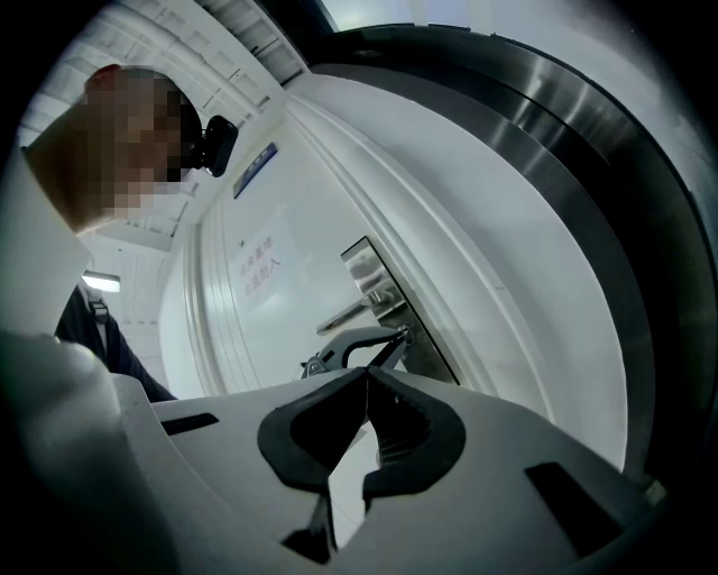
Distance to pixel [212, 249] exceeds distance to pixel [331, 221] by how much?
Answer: ~24.6 centimetres
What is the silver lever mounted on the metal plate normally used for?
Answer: It is normally used to open and close a door.
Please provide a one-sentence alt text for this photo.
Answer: A fisheye view shows a gripper in front of a white door with a metal handle, with a person in white at the left.
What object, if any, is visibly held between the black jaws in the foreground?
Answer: No object is visibly held.
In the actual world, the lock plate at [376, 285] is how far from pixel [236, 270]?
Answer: ~50.7 centimetres
